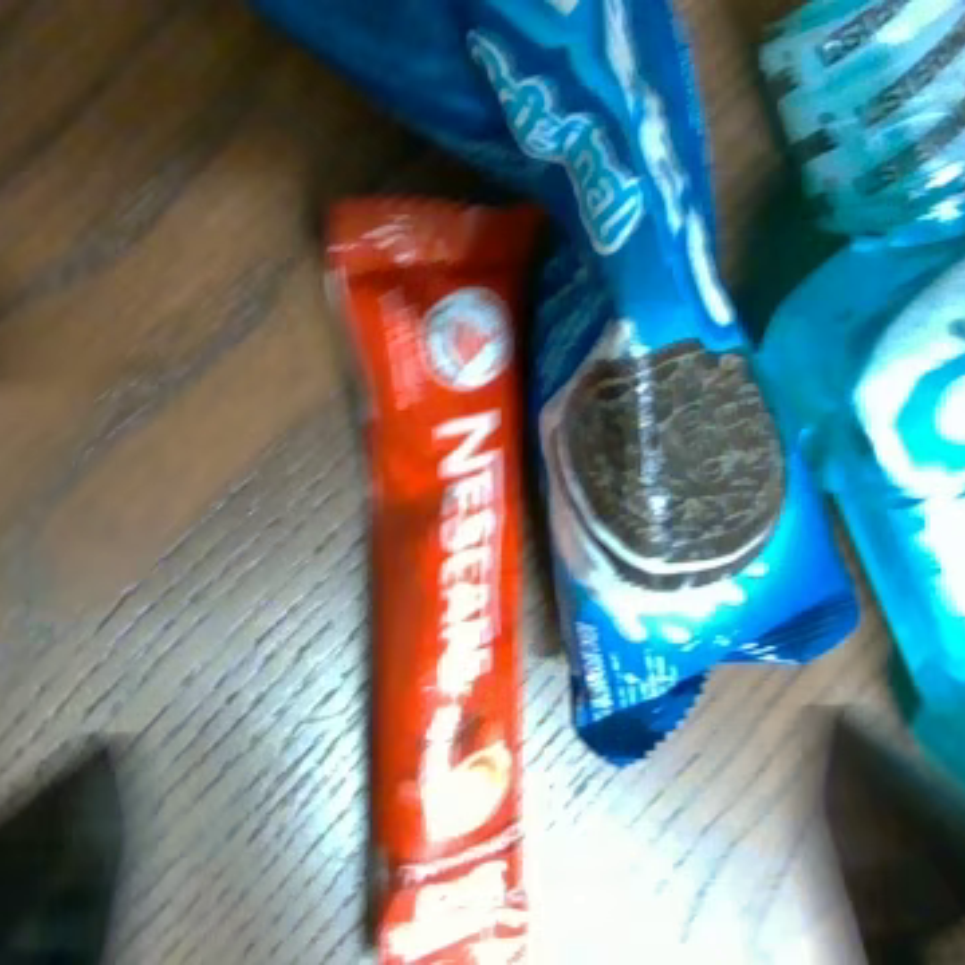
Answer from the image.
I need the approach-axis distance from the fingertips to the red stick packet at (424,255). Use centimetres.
6.1 cm.

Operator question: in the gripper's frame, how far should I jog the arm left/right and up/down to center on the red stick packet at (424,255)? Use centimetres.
Left: 0.4 cm, then up: 4.7 cm.

